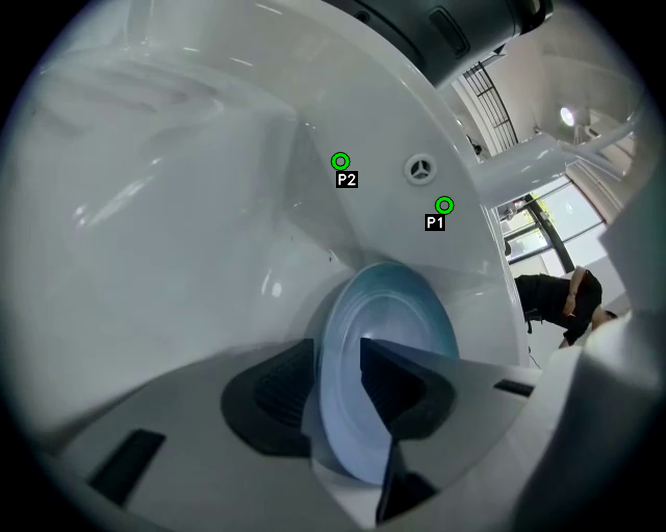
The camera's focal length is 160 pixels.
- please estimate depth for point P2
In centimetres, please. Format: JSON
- {"value_cm": 10.7}
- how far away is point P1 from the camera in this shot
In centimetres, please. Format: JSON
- {"value_cm": 12.8}
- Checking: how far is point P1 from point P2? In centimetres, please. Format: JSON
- {"value_cm": 10.5}
